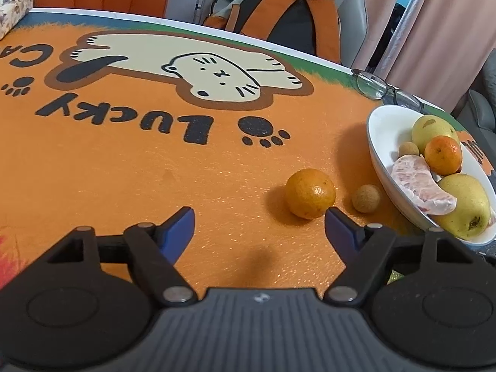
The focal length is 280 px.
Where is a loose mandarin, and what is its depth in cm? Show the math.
Location: (309, 193)
Edges: (290, 212), (327, 174)
Apparent size = √((327 − 290)² + (212 − 174)²) = 53 px
True size ≈ 4.0 cm
Depth = focal length × true size / apparent size = 280 × 4.0 / 53 = 21.1 cm
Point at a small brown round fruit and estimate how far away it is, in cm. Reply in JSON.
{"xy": [365, 198], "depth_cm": 22.7}
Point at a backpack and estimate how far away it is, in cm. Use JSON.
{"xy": [282, 17], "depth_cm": 65.5}
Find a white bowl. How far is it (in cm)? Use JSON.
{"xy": [380, 133], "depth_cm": 29.8}
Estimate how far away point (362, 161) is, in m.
0.292
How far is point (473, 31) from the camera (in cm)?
133.6
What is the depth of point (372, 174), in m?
0.282
